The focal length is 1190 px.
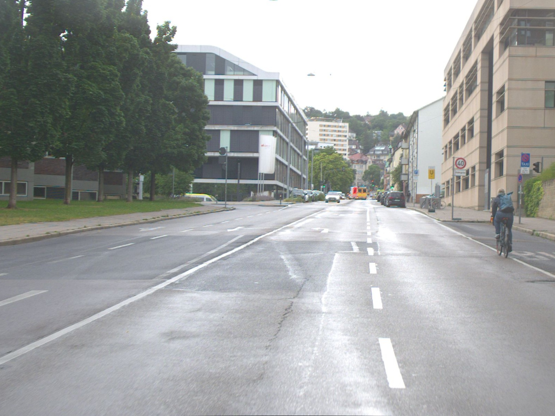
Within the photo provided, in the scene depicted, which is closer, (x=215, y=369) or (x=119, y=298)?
(x=215, y=369)

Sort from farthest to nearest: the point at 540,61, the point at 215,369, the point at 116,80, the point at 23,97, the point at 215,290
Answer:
the point at 540,61 > the point at 116,80 > the point at 23,97 > the point at 215,290 > the point at 215,369

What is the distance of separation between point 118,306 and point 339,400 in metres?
6.96

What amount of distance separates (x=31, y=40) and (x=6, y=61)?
852 cm

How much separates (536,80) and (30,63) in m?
33.4

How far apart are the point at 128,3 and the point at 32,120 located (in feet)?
52.2

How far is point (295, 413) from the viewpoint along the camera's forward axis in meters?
8.07

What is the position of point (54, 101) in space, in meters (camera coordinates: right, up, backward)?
(-10.65, 5.05, -56.91)

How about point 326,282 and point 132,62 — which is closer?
point 326,282

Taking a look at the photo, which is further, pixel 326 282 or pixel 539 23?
pixel 539 23

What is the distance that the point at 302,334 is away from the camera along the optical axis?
12.4 meters

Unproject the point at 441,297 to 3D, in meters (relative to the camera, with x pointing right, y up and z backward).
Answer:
(2.30, -1.26, -16.70)

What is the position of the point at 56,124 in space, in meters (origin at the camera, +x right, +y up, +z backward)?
(-10.63, 3.96, -57.08)

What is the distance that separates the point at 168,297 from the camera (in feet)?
52.7

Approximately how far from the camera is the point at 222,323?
529 inches

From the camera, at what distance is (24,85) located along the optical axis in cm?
5624

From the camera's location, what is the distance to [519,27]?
248ft

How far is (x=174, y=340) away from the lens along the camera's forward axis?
11.9 meters

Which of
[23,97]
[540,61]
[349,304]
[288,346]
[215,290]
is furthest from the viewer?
[540,61]

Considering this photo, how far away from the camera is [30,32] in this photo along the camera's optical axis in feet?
184

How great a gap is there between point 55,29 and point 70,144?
11006 mm

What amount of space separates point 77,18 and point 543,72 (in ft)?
103

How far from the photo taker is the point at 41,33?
2254 inches
